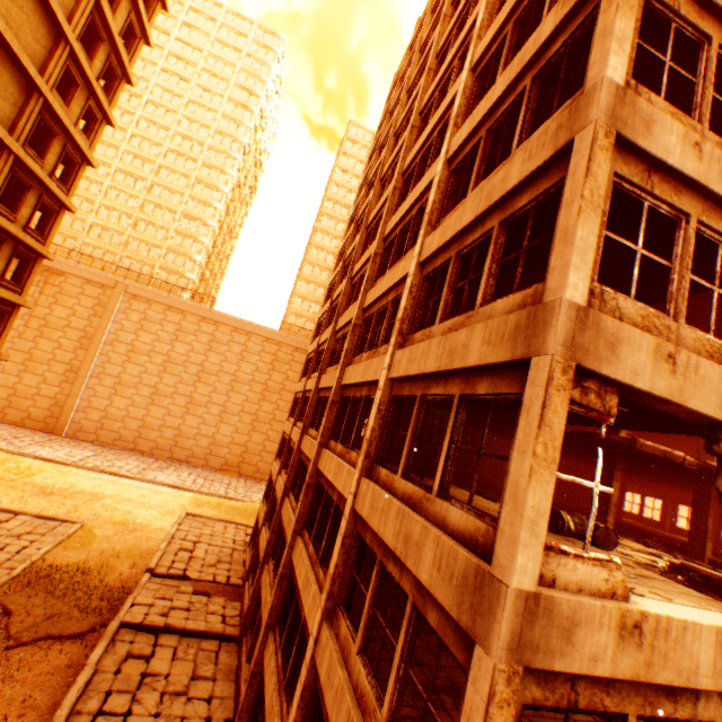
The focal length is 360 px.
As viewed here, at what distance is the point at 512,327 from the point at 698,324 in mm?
15415

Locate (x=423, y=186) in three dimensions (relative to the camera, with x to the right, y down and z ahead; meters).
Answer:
(1.90, -5.28, 10.95)

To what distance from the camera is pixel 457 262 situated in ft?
24.2

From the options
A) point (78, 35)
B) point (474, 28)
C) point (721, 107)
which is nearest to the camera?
point (721, 107)

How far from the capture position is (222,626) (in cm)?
1642

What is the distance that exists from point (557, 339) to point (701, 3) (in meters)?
6.00

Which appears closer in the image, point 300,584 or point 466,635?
point 466,635

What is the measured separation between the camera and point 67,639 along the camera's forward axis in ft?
46.2

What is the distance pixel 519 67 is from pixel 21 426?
52.4 metres

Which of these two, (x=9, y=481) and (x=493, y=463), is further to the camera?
(x=9, y=481)

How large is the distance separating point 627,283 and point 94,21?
87.1ft

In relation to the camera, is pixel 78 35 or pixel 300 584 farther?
pixel 78 35

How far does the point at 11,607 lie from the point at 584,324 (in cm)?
2234

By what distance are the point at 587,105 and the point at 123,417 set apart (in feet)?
160

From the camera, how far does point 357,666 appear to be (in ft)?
19.5

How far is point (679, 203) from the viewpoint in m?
4.83

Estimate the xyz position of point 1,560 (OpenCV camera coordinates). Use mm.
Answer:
(-17667, 9790, 17750)

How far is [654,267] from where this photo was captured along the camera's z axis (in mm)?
7145

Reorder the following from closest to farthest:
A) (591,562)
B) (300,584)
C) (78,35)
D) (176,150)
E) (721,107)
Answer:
(591,562), (721,107), (300,584), (78,35), (176,150)

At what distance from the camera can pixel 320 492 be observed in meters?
12.7

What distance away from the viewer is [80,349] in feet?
135

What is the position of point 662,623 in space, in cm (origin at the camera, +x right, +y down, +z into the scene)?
(327, 284, 391)

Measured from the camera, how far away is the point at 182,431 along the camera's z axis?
142 ft
